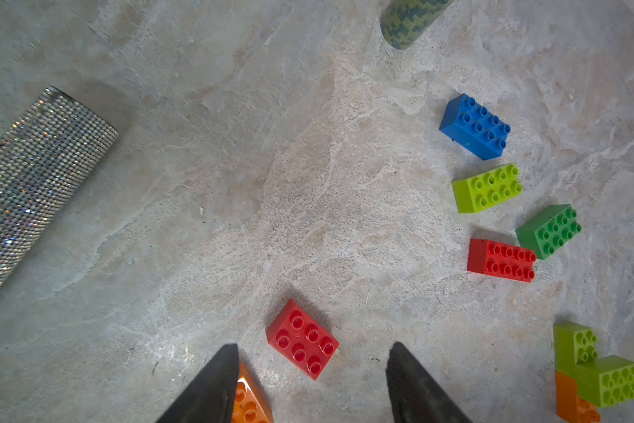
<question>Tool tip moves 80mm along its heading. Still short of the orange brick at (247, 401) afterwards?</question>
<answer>nope</answer>
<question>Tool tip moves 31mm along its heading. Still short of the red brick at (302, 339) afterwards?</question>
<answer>yep</answer>
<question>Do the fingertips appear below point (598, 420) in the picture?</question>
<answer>nope</answer>
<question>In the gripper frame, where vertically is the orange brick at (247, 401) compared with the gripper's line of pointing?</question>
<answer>102mm down</answer>
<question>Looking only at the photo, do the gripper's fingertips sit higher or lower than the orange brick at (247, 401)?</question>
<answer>higher</answer>
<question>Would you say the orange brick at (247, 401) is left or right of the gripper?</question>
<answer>left</answer>
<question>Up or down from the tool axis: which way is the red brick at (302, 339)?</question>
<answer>down</answer>
